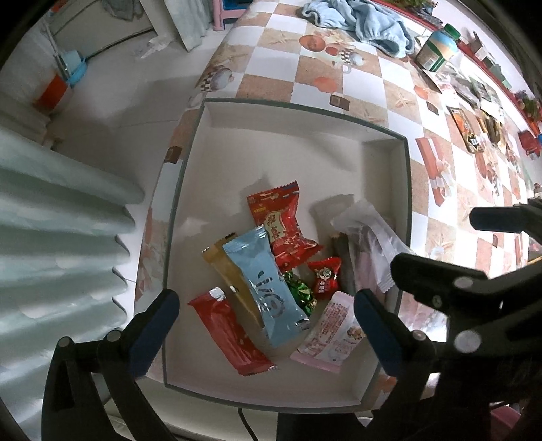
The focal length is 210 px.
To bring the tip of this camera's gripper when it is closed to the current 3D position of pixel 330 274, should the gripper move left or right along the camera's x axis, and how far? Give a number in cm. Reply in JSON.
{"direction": "right", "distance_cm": 5.2}

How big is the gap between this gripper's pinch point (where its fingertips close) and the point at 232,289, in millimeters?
46

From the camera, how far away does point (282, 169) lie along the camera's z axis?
0.617 ft

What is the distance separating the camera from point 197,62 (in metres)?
0.801

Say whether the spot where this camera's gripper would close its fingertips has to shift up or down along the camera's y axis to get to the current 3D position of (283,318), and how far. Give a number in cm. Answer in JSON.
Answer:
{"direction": "down", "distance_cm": 3.3}

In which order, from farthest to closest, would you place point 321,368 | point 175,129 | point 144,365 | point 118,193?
point 118,193, point 175,129, point 321,368, point 144,365

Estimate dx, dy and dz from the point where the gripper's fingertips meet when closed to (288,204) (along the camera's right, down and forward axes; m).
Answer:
(0.018, -0.056, 0.033)

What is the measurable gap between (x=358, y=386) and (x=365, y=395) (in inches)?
0.61

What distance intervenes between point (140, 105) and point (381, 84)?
109.1cm

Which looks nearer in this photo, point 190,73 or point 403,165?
point 403,165

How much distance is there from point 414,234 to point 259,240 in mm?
169

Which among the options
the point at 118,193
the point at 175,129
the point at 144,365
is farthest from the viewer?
the point at 118,193

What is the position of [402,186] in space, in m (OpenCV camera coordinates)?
(0.131, -0.043, 0.168)

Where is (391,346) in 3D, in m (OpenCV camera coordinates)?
(0.050, 0.045, 0.063)

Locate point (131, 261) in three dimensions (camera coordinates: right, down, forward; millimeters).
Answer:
(-558, 122, 735)

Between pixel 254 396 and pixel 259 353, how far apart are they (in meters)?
0.059

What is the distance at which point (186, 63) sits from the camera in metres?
0.804

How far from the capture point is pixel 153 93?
2.605 feet

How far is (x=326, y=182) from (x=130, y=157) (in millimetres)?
943

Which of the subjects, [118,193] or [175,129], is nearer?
[175,129]

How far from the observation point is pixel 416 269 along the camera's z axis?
2.72 inches

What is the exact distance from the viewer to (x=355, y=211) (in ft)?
0.552

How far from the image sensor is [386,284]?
0.143 metres

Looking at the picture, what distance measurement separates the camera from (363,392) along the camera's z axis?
150 millimetres

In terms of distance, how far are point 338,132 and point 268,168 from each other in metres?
0.082

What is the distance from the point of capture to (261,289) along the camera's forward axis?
0.501 feet
